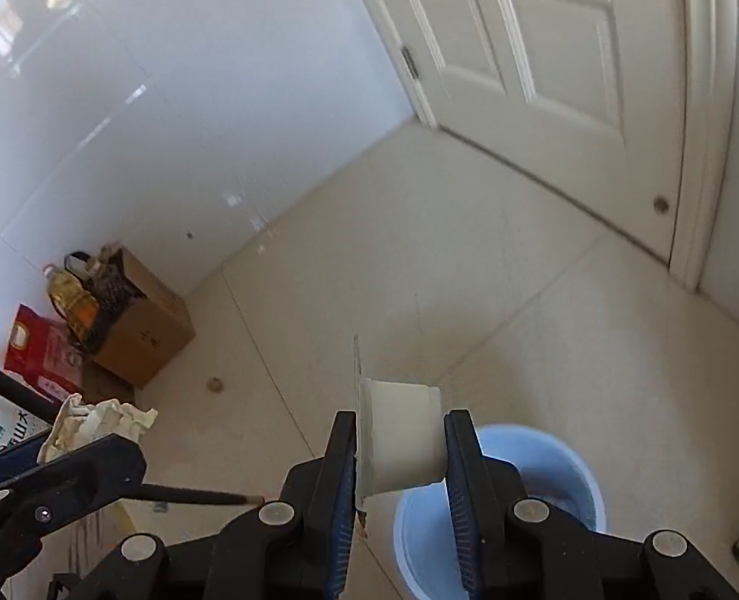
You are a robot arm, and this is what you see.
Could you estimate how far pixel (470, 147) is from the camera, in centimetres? 130.2
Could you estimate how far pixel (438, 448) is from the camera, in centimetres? 11.1
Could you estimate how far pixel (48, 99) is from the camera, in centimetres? 87.8
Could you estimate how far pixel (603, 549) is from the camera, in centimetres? 6.4
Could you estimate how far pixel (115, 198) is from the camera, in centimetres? 113.4
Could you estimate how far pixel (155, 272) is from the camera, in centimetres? 132.7
